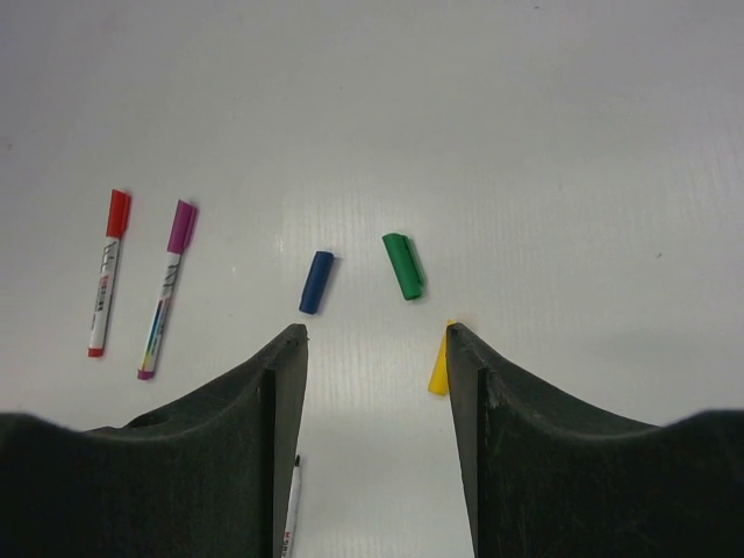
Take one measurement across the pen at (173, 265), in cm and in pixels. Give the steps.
True size ≈ 13.8 cm
Edges: (147, 379), (188, 204)
Size in the image = √((188 − 147)² + (379 − 204)²) = 180 px
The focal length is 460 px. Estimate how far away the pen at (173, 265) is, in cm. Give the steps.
Distance = focal length × true size ÷ size in the image = 460 × 13.8 ÷ 180 = 35.3 cm
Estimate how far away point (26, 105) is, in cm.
47.9
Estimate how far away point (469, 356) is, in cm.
11.2
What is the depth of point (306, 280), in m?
0.306
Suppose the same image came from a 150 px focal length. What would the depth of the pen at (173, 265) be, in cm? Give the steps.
Distance = focal length × true size ÷ size in the image = 150 × 13.8 ÷ 180 = 11.5 cm
